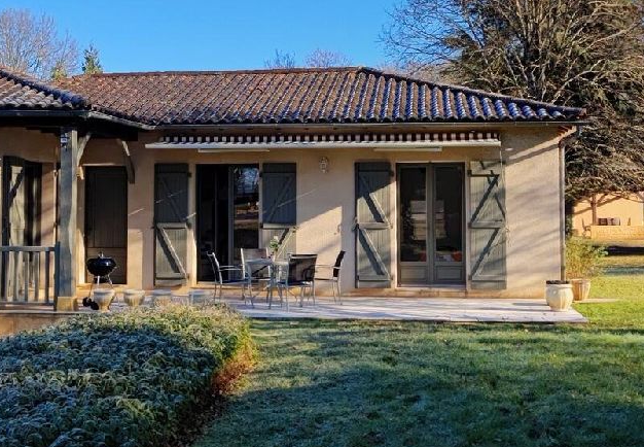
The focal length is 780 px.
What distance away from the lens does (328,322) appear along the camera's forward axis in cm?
1329

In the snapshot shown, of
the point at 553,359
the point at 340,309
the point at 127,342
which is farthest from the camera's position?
the point at 340,309

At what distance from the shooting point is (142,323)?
9615 mm

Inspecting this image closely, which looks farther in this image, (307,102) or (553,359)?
(307,102)

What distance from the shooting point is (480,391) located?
889 centimetres

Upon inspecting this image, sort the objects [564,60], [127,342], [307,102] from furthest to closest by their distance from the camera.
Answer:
[564,60]
[307,102]
[127,342]

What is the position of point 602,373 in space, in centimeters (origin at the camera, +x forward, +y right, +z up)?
(942, 312, -166)

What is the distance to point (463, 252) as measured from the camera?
1713 cm

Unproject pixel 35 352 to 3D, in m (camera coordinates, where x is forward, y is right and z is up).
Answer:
(8.31, -3.11, -1.40)

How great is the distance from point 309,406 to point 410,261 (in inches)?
350

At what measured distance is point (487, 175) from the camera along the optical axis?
1661 centimetres

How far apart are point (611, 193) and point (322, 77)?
13.9 meters

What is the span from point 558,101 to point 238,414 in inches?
856

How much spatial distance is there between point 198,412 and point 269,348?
3144 millimetres

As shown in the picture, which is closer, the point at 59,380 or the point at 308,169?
the point at 59,380

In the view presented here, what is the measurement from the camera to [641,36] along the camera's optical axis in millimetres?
28800

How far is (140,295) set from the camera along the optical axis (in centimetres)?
1449

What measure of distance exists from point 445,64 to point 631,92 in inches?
245

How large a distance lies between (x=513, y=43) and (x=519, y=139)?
12435 millimetres

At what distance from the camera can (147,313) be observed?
10442mm

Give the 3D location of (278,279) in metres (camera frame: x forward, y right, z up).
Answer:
(14.97, -0.86, -1.05)

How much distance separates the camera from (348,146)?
1601 cm

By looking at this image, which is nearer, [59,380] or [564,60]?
[59,380]
